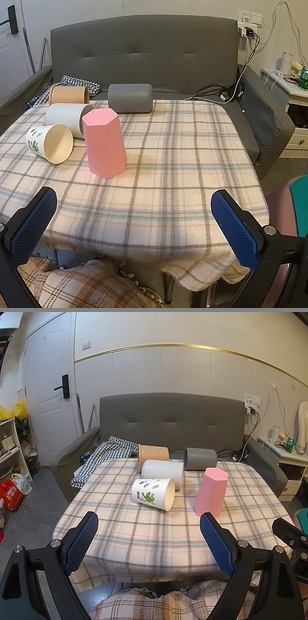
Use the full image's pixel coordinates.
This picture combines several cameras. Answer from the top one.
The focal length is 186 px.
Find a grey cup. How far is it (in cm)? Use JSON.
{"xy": [130, 98], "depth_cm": 41.9}
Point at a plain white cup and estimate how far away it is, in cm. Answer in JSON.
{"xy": [67, 118], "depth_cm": 34.4}
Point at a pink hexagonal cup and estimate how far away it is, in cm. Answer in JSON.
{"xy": [106, 143], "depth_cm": 26.0}
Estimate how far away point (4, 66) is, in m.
1.321
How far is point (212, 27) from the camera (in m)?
0.813
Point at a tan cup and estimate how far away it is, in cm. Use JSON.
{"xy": [69, 95], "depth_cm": 41.5}
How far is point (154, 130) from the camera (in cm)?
38.8
